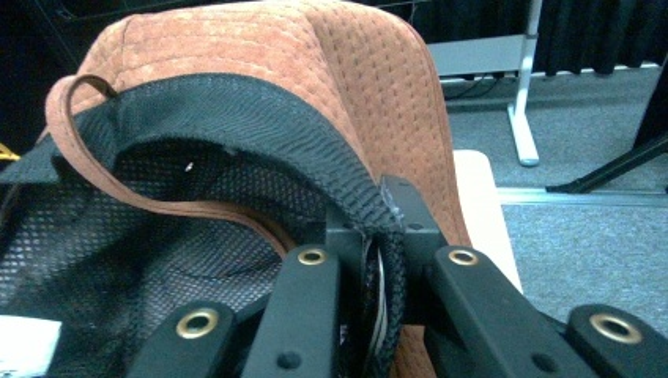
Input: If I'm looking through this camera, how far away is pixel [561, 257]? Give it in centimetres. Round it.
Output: 102 centimetres, roughly.
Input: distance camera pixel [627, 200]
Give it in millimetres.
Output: Around 1139 millimetres.
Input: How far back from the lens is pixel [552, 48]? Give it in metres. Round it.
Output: Looks like 1.82 metres.
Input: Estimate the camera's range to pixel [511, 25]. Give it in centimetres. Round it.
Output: The depth is 171 centimetres.
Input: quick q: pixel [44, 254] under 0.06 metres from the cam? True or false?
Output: False.
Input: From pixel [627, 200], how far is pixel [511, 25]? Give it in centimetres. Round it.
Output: Straight line: 104 centimetres.
